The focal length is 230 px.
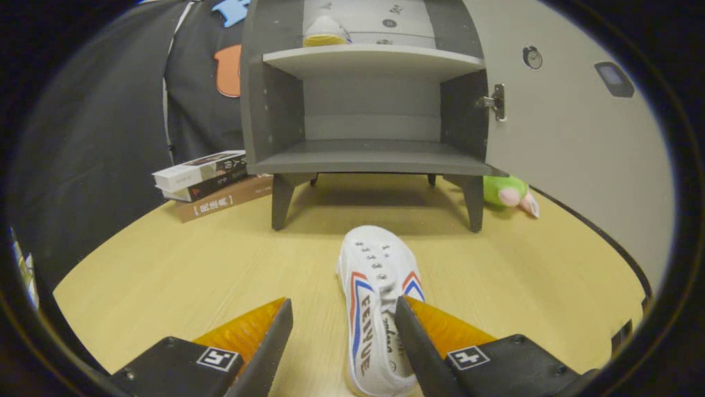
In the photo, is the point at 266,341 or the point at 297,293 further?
the point at 297,293

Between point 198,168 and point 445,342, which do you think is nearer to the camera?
point 445,342

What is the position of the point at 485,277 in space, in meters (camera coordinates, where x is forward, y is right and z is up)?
(0.242, 0.174, -0.111)

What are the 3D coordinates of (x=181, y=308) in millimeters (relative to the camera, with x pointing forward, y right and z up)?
(177, -196, -140)

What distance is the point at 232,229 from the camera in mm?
382

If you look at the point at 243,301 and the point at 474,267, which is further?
the point at 474,267

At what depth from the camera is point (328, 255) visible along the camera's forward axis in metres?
0.31

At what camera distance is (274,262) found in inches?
11.31

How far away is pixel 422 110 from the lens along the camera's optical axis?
18.76 inches

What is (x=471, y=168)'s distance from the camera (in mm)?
278

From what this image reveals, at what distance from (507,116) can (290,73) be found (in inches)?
14.95

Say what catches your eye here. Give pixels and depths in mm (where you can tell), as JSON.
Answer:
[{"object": "grey shoe cabinet", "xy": [367, 162], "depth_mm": 297}, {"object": "white canvas shoe", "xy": [376, 308]}]

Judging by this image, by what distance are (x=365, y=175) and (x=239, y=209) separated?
36.4 cm

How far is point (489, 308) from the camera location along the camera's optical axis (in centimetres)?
18.9

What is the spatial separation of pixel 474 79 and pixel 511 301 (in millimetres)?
368

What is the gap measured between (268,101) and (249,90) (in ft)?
0.19

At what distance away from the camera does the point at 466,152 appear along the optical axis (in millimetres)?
366

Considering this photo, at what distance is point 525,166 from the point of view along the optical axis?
19.9cm
